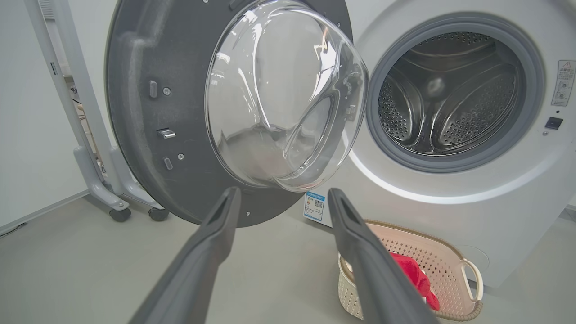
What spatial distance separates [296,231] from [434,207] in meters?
0.381

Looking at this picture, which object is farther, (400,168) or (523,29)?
(400,168)

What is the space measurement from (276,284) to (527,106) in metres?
0.629

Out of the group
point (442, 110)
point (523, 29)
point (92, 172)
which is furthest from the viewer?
point (92, 172)

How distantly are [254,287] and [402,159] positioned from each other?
46.4 centimetres

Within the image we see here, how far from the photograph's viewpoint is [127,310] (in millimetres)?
410

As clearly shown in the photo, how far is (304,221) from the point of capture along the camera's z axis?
747 mm

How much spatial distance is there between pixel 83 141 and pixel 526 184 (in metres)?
1.169

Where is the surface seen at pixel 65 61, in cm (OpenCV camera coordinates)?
(-65.9, -32.6, 62.3)

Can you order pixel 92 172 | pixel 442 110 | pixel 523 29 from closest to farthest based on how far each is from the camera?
pixel 523 29, pixel 442 110, pixel 92 172

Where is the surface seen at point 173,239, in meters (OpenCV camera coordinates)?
(-0.299, 0.177, 0.572)

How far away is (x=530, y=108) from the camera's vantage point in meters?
0.382

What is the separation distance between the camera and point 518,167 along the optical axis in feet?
1.402

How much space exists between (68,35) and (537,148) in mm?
1147

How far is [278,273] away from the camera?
1.845 ft

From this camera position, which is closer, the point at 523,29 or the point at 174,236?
the point at 523,29

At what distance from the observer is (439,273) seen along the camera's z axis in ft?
1.661

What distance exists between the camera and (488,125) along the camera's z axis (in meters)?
0.445

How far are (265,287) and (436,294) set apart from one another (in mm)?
388

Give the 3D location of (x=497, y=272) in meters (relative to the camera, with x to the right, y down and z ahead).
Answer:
(0.494, 0.239, 0.501)

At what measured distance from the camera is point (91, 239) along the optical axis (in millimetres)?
515

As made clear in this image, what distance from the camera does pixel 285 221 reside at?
2.397 feet
